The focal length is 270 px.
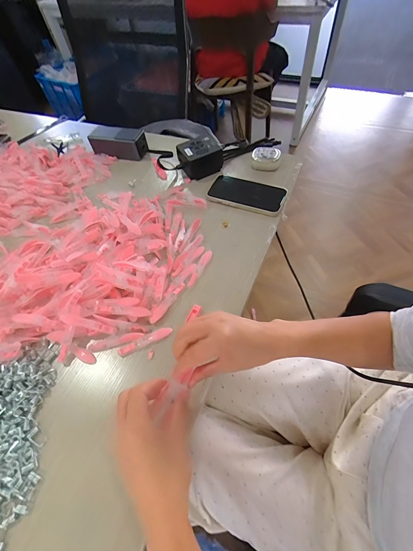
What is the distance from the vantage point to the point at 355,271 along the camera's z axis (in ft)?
4.293

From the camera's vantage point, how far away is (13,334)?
39.3 cm

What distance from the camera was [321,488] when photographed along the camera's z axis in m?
0.394

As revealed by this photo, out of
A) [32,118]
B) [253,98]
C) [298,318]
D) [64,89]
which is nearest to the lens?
[32,118]

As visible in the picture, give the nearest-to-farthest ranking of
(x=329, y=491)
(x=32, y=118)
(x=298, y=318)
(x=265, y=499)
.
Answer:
1. (x=265, y=499)
2. (x=329, y=491)
3. (x=32, y=118)
4. (x=298, y=318)

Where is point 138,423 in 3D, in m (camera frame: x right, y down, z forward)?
(-0.063, 0.139, 0.253)

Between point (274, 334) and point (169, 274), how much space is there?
7.98 inches

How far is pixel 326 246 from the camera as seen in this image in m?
1.332

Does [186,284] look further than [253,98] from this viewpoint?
No

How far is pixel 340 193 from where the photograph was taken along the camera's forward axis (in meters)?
1.642

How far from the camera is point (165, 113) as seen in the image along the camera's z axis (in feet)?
5.693

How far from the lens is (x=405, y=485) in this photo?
0.235 m

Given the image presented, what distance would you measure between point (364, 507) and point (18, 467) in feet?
1.377

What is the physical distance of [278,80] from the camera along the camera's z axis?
206.7 cm

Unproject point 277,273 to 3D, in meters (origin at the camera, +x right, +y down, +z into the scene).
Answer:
(0.326, -0.009, 1.244)

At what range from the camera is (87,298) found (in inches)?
15.92

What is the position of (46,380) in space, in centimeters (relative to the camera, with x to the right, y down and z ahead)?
(-21.5, 14.1, 36.3)

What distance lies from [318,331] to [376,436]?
0.620 feet

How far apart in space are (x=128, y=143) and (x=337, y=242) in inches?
44.32

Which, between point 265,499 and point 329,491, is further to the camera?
point 329,491

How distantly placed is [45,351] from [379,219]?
1582mm

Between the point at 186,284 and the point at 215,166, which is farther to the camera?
the point at 215,166

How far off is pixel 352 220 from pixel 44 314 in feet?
4.939
